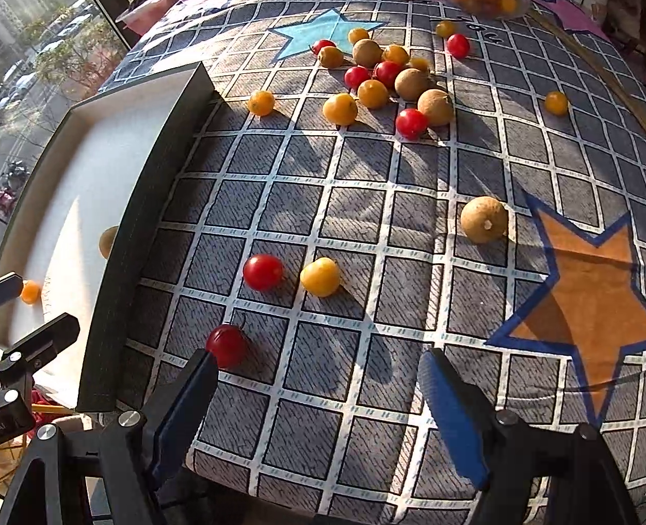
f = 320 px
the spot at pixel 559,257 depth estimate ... 15.5cm
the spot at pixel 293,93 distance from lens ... 24.0cm
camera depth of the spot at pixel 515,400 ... 13.1cm
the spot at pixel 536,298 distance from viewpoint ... 15.1cm
